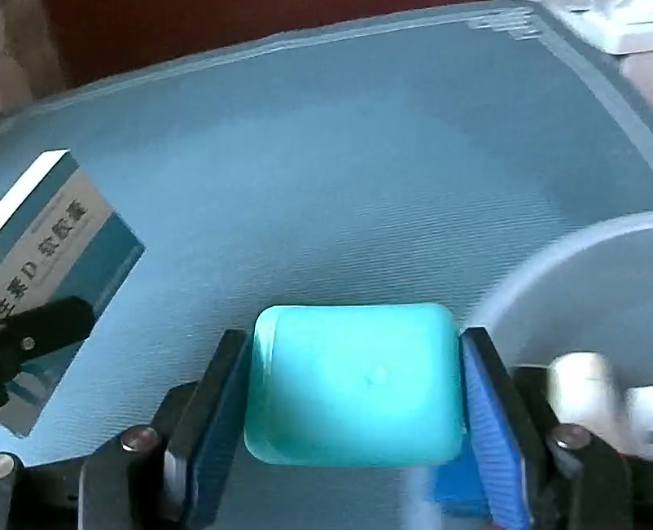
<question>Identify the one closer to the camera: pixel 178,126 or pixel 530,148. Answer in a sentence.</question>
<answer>In this photo, of pixel 178,126 and pixel 530,148, the one closer to the camera is pixel 530,148.</answer>
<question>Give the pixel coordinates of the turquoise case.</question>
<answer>353,381</answer>
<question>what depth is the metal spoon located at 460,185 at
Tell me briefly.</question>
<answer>This photo doesn't show any metal spoon.</answer>
